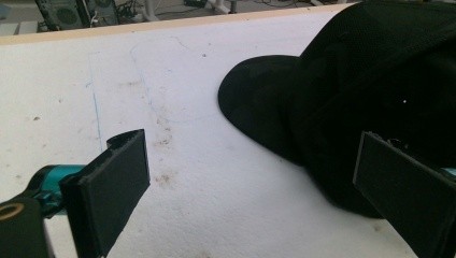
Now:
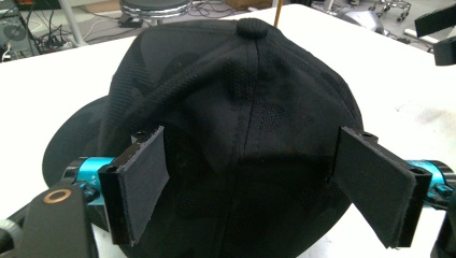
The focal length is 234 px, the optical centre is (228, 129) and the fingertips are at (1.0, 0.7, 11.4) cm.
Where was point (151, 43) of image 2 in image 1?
[379, 12]
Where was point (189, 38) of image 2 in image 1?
[419, 14]
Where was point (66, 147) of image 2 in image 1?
[236, 91]
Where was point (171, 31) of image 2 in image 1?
[395, 8]
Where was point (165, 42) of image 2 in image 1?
[393, 15]
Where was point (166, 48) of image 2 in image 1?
[397, 20]
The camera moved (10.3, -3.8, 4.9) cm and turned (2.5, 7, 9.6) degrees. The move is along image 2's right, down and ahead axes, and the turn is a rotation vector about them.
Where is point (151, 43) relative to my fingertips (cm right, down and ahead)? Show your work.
Same point in image 1: (379, 12)
Lens distortion: small
Without the rotation = (379, 12) rotated by (-2.5, -7, -9.6) degrees = (320, 12)
Parallax in x = 320 - 151 = 169 px
Pixels from centre = 320 - 228 = 92 px
Depth = (focal length * move right - pixels from centre * move ahead) / parallax = (234 * 10.3 - 92 * 4.9) / 169 = (2410.2 - 450.8) / 169 = 1959.4 / 169 = 11.6 cm
Right of the camera = (x - centre x) * depth / focal length = (151 - 228) * 11.6 / 234 = -3.8 cm
Down from the camera = (y - centre y) * depth / focal length = (43 - 129) * 11.6 / 234 = -4.3 cm
Offset = (right, down, depth) - fingertips = (-3.8, -4.3, 11.6) - (1.0, 0.7, 11.4) = (-4.8, -5.0, 0.2) cm
Would closing now pinch that exact spot? no
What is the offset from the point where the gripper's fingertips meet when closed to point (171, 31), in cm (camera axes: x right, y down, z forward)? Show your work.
Same point in image 1: (395, 8)
Lens distortion: small
Without the rotation = (395, 8) rotated by (-2.5, -7, -9.6) degrees = (333, 7)
Parallax in x = 333 - 171 = 162 px
Pixels from centre = 333 - 228 = 105 px
Depth = (focal length * move right - pixels from centre * move ahead) / parallax = (234 * 10.3 - 105 * 4.9) / 162 = (2410.2 - 514.5) / 162 = 1895.7 / 162 = 11.7 cm
Right of the camera = (x - centre x) * depth / focal length = (171 - 228) * 11.7 / 234 = -2.9 cm
Down from the camera = (y - centre y) * depth / focal length = (31 - 129) * 11.7 / 234 = -4.9 cm
Offset = (right, down, depth) - fingertips = (-2.9, -4.9, 11.7) - (1.0, 0.7, 11.4) = (-3.9, -5.6, 0.3) cm
Would closing now pinch that exact spot? no
